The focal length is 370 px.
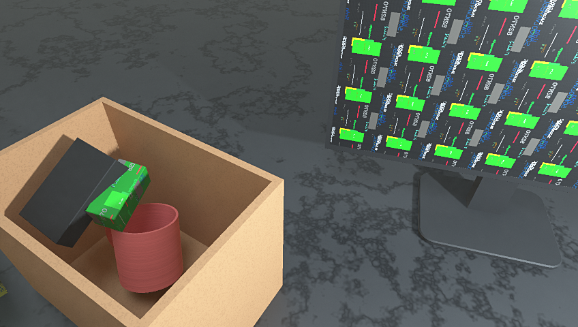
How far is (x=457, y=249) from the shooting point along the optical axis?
1.980ft

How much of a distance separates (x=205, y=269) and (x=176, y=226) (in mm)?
177

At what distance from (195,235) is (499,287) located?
47.1 cm

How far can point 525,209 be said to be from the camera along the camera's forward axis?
2.169ft

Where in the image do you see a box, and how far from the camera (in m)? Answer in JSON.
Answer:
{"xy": [120, 197], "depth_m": 0.439}

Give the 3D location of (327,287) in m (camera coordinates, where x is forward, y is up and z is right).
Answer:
(0.553, -0.183, 0.057)

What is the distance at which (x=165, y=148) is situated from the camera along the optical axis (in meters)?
0.49

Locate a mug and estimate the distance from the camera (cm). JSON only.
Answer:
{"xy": [148, 250], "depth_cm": 46.4}

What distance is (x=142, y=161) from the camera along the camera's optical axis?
55.1 cm

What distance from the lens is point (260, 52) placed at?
3.668 ft

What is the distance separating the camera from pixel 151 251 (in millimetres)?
466

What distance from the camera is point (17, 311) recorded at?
1.696 ft

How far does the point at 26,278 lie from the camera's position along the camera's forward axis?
0.51 m

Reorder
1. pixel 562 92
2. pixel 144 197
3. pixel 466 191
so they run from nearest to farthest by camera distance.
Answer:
pixel 562 92 < pixel 144 197 < pixel 466 191

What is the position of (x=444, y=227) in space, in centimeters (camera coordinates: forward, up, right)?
(62.7, -10.8, 26.0)

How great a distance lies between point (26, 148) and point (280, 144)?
18.06 inches

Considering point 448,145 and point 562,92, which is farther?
point 448,145

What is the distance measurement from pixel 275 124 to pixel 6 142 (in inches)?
22.44

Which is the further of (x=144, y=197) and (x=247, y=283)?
(x=144, y=197)
